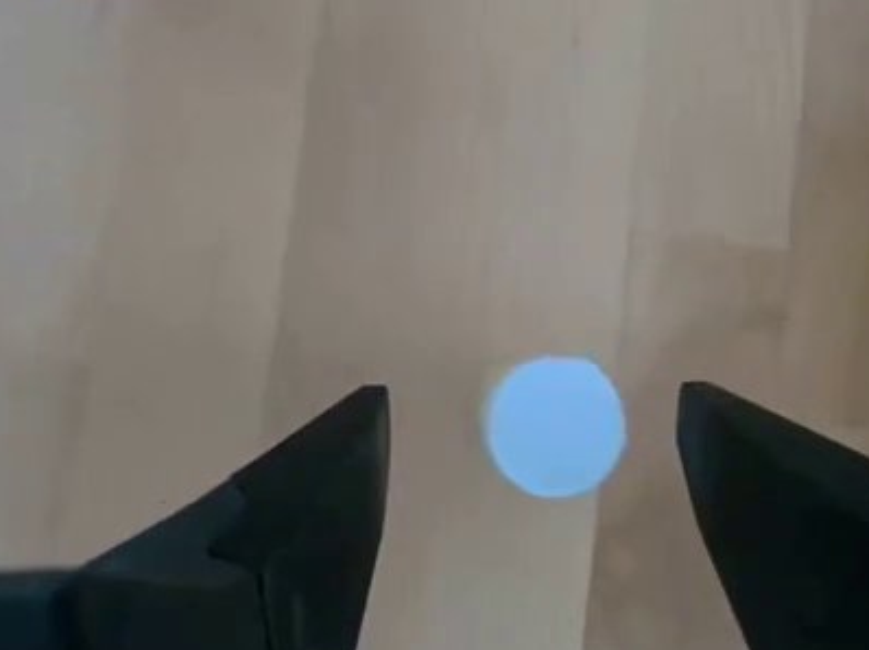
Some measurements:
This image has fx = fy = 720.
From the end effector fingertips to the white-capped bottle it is 2.7 cm.
